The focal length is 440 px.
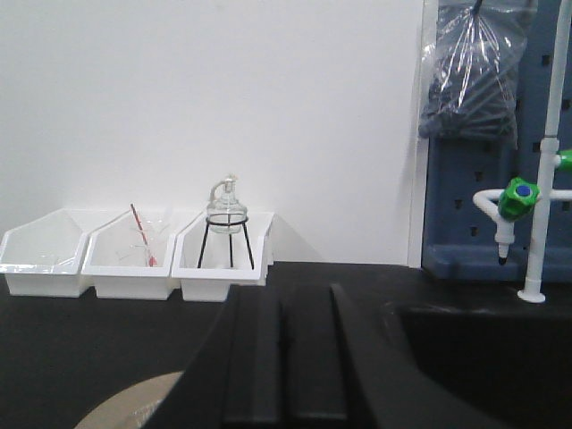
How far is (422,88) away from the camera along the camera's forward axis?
0.848 metres

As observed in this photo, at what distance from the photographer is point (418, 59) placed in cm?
87.4

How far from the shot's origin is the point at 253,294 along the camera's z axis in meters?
0.114

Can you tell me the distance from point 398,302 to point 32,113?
839 mm

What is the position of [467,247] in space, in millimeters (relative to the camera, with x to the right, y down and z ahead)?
(371, 95, 907)

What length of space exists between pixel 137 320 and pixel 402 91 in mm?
649

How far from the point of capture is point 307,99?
90.5cm

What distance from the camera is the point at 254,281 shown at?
74.4 centimetres

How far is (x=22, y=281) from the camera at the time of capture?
2.608 feet

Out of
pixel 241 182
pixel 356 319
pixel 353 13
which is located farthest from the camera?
pixel 241 182

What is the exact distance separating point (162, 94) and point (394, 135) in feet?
1.596

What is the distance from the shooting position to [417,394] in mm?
72

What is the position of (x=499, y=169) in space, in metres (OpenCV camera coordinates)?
(0.420, -0.061, 0.877)

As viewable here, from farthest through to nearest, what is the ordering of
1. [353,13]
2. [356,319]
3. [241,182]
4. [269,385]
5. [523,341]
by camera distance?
[241,182] → [353,13] → [523,341] → [356,319] → [269,385]

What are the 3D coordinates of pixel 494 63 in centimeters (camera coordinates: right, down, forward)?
(37.6, -24.7, 80.4)

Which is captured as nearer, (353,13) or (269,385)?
(269,385)

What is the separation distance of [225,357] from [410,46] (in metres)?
0.889

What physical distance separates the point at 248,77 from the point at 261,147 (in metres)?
0.145

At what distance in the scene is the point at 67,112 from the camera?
0.946m

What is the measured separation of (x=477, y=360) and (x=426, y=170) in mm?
365

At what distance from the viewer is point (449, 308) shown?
75.9cm

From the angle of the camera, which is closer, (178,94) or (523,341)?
(523,341)

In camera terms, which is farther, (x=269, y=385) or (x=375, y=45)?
(x=375, y=45)
